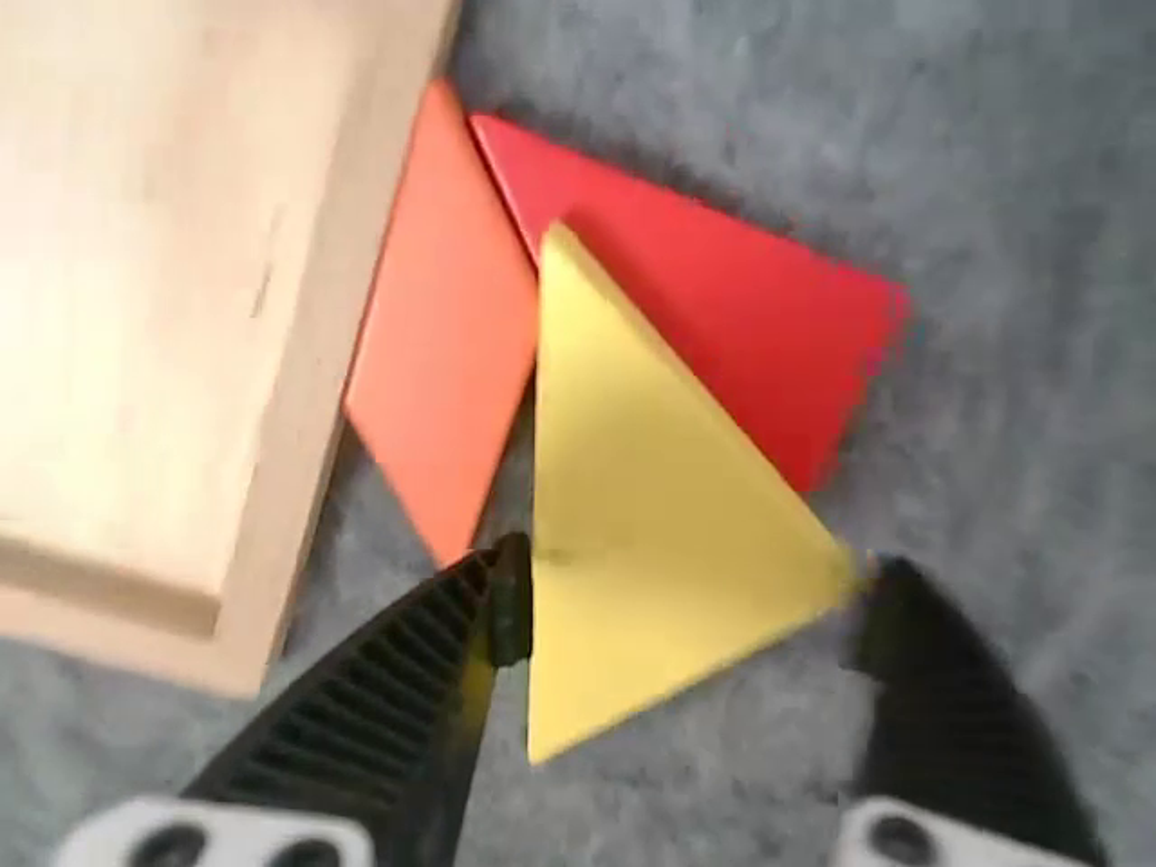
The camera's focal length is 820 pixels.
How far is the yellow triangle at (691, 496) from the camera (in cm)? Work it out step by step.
Real size ~ 4.0 cm
Opposite edges: (536, 492), (799, 499)
Size in the image = sqrt((799 - 536)**2 + (499 - 492)**2) = 263 px
Distance = focal length * real size / size in the image = 820 * 4.0 / 263 = 12.5 cm
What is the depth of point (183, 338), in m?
0.132
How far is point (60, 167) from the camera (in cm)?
12.3
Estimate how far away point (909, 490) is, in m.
0.147
